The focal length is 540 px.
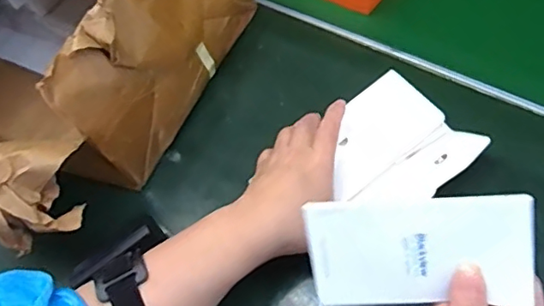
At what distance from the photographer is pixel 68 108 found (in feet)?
1.34

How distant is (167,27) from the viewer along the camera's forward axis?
1.566 feet

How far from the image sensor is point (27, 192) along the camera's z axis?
1.331 ft

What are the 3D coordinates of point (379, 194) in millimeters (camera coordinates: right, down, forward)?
(91, 33, 457)

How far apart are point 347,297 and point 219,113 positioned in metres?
0.27

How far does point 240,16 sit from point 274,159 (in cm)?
19.8

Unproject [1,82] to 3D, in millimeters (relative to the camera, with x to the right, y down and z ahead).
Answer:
(-291, -78, 597)

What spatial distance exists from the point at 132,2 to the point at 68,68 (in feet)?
0.26

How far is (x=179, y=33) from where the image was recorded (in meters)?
0.49

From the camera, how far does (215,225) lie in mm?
411

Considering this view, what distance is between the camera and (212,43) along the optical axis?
524mm

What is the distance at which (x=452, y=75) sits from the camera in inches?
20.33

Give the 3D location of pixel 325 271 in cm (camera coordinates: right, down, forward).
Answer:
(3.2, 6.6, 32.0)

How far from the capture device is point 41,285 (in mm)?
395

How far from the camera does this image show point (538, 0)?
577 mm

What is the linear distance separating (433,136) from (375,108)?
60 mm
